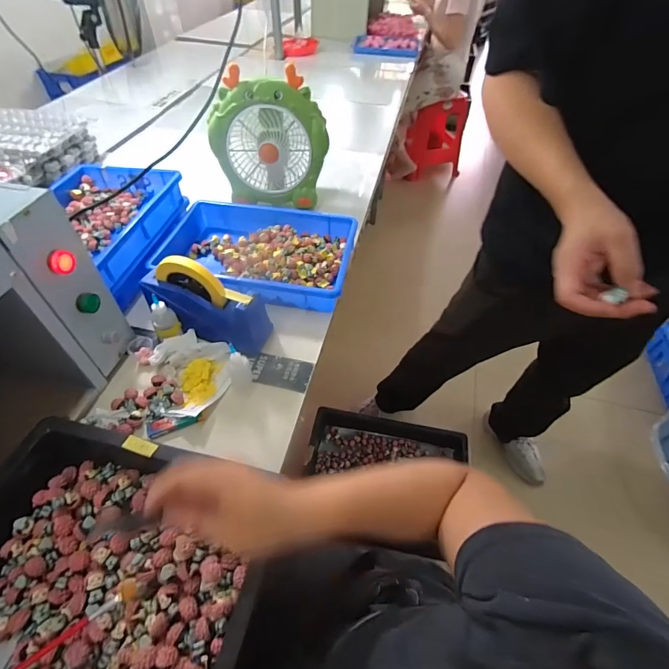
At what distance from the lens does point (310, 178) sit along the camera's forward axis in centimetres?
87.8

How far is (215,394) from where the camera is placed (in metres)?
0.57

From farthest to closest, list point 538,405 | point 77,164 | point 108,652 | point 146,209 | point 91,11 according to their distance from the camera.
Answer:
1. point 91,11
2. point 538,405
3. point 77,164
4. point 146,209
5. point 108,652

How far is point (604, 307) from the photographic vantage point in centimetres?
37.8

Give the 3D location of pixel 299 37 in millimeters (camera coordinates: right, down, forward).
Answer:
(-180, -1550, 1950)

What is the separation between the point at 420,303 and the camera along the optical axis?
85.17 inches

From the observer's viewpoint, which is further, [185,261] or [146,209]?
[146,209]

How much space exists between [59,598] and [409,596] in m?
0.41

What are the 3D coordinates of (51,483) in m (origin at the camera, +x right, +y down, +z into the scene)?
(-0.338, 0.178, 0.446)

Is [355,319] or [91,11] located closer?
[91,11]

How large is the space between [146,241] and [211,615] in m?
0.62

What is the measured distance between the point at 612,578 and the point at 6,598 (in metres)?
0.57

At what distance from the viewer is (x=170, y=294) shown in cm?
60.5

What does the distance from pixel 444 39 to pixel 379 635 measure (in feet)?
9.18

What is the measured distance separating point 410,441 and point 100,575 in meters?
0.91

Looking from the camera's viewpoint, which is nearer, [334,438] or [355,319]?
[334,438]

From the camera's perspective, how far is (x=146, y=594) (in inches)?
15.26

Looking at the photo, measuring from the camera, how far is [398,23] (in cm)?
205.7

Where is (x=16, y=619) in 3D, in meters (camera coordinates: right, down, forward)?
(-0.328, 0.294, 0.386)

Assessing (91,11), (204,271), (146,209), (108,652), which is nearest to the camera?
(108,652)

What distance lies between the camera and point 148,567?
395mm

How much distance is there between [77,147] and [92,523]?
2.736ft

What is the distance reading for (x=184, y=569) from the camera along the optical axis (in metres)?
0.39
